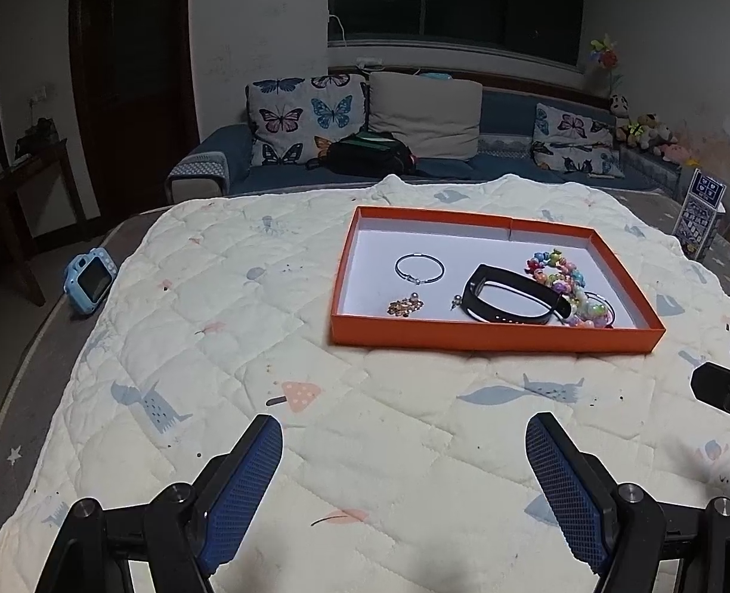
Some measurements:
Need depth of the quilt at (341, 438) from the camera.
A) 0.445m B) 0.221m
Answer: B
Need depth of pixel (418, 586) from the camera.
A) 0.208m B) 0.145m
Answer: B
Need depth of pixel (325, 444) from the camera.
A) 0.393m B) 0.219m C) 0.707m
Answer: B
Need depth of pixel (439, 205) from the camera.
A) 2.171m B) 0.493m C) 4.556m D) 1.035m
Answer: B
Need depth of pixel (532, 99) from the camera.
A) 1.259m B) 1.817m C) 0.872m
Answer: B
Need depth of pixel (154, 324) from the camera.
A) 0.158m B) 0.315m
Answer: B
